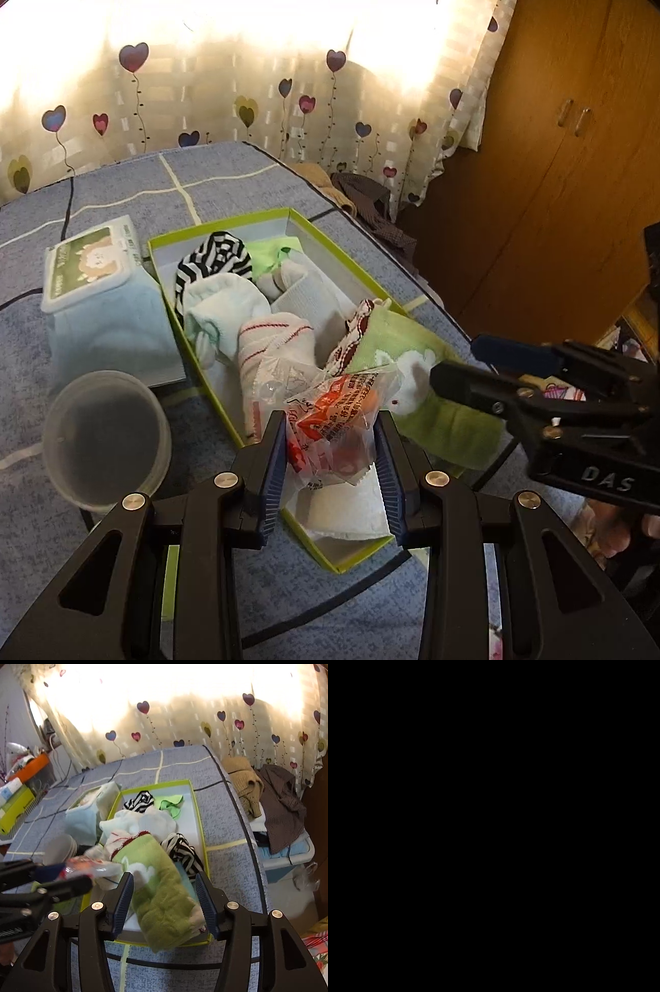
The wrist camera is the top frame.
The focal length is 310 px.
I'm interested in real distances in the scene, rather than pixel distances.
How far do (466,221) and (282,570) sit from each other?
1.001 metres

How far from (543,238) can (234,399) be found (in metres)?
0.895

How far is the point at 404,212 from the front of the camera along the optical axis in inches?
40.76

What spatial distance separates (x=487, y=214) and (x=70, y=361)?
39.45 inches

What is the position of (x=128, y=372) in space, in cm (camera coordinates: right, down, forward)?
(-11.5, 2.3, 15.0)

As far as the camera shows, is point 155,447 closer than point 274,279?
Yes

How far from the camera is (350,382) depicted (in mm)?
118

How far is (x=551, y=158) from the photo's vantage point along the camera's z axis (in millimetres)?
589

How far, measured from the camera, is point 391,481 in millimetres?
81

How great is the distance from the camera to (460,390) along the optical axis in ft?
0.441

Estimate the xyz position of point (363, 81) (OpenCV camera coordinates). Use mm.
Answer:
(88, -652, 623)

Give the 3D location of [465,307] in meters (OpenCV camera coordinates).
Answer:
(0.470, -0.081, 1.013)

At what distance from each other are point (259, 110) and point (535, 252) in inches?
31.78

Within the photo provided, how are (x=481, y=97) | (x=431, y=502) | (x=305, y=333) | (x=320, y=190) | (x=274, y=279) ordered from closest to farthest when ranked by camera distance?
1. (x=431, y=502)
2. (x=305, y=333)
3. (x=274, y=279)
4. (x=320, y=190)
5. (x=481, y=97)

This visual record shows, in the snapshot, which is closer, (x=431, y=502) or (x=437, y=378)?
(x=431, y=502)

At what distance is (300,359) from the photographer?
162mm

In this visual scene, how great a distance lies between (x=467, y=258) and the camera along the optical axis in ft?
3.055

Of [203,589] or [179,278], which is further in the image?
[179,278]

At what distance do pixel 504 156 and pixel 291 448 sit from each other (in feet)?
3.165

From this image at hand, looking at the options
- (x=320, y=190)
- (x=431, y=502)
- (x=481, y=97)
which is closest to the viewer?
(x=431, y=502)

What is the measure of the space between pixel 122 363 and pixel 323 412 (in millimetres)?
123

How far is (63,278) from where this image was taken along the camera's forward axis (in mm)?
139

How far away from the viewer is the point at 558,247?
67.8 cm
